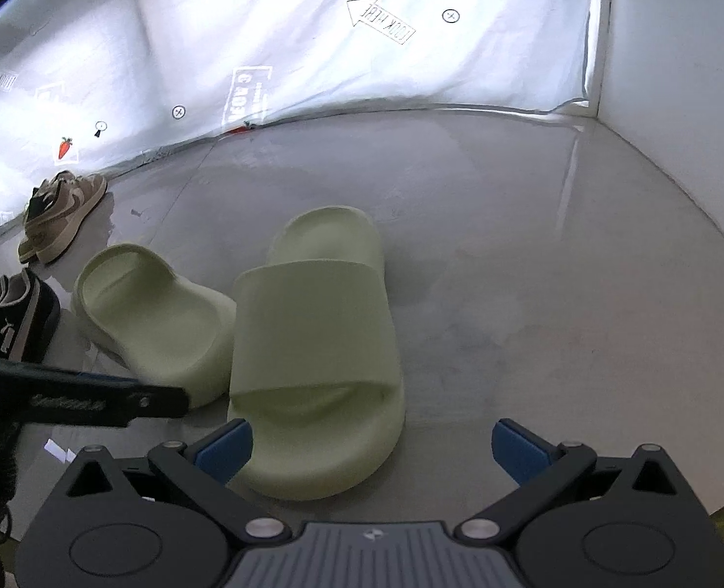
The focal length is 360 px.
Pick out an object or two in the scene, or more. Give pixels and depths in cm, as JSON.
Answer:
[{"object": "grey floor", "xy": [520, 254], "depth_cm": 31.7}]

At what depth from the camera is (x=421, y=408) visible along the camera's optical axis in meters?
0.219

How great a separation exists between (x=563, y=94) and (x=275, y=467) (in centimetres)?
81.3

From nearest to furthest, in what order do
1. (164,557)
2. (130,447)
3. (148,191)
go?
1. (164,557)
2. (130,447)
3. (148,191)

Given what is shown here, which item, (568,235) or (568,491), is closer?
(568,491)

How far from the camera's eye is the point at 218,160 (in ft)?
1.795

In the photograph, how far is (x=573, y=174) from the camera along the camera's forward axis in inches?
17.11

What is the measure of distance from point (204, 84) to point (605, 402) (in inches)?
30.05

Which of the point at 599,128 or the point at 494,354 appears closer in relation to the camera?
the point at 494,354

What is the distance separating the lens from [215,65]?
1.774ft

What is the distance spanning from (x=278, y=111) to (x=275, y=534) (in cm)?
71.3

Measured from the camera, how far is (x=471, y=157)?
0.465m

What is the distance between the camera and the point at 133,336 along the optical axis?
24.3 cm

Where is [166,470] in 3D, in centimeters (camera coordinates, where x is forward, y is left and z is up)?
(7.0, 4.8, -4.1)

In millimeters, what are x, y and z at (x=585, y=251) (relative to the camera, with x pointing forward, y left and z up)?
(318, -225, 50)

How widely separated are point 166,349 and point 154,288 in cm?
6.7

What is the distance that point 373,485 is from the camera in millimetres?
187

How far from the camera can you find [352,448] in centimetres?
15.5
